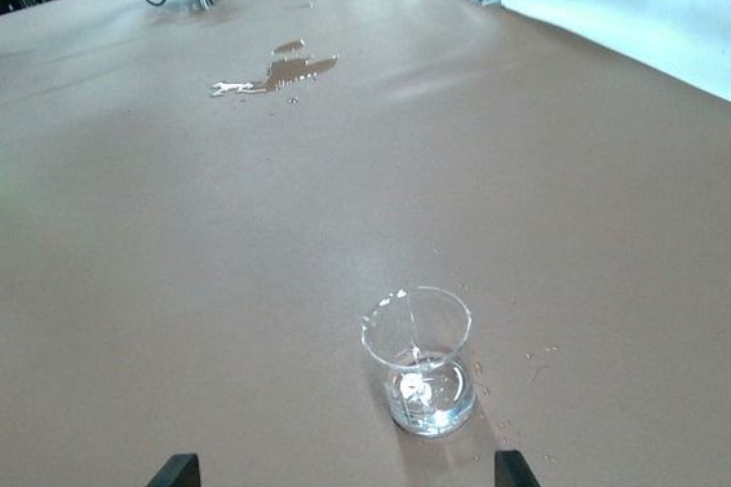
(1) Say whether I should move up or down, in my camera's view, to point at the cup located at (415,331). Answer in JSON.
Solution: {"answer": "up"}
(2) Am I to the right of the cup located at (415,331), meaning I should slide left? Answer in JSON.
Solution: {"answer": false}
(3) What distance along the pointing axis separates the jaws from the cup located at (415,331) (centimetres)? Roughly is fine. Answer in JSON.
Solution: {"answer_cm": 12}
